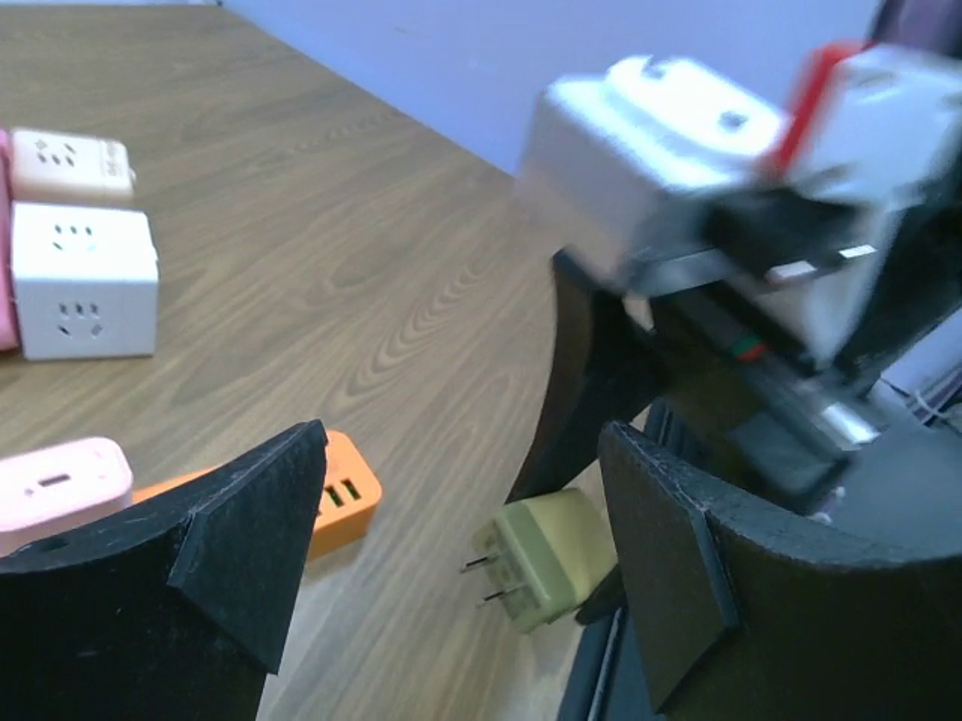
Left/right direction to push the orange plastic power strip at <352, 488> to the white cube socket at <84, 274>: left.
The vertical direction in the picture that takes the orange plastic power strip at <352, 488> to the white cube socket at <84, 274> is up.
